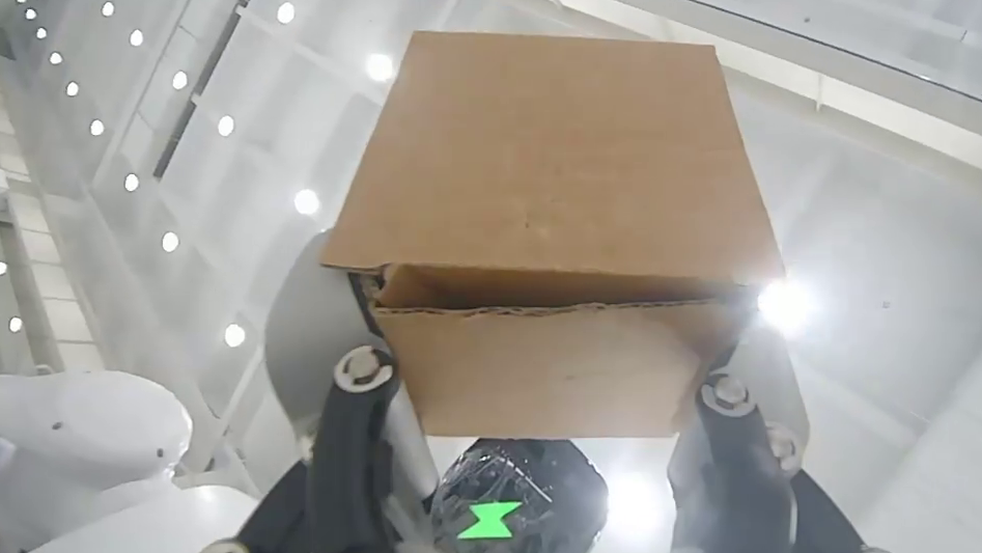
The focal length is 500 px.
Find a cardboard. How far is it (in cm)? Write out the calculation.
Position in the image: (554, 210)
Edge pixels: (332, 231), (775, 241)
Size in the image = √((775 - 332)² + (241 - 231)²) = 443 px
Physical size ≈ 8.3 cm
Distance from the camera = focal length × physical size / size in the image = 500 × 8.3 / 443 = 9.4 cm
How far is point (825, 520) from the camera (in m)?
0.080
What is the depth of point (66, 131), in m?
6.154
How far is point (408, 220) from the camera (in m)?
0.094
